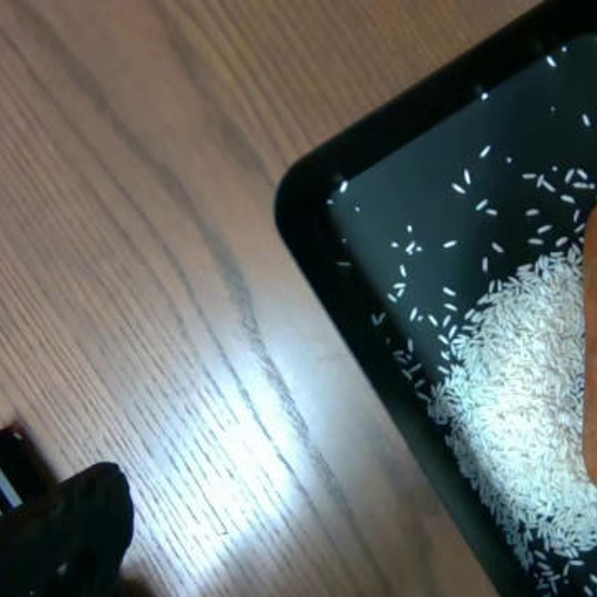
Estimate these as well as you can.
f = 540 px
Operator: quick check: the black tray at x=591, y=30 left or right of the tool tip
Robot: Right
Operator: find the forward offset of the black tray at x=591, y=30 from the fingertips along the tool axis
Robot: 0.206 meters
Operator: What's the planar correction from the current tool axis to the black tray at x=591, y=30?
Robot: Right: 0.098 meters; up: 0.075 meters
